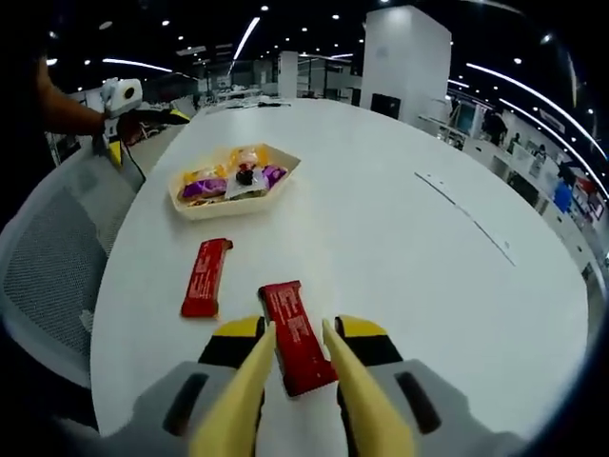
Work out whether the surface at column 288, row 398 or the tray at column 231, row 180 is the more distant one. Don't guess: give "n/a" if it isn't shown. the tray at column 231, row 180
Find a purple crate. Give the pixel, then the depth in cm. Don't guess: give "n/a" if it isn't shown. n/a
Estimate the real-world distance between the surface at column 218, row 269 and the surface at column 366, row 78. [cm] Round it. 361 centimetres
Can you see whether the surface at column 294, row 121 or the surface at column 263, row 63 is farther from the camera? the surface at column 263, row 63
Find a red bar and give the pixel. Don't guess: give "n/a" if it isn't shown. column 291, row 335
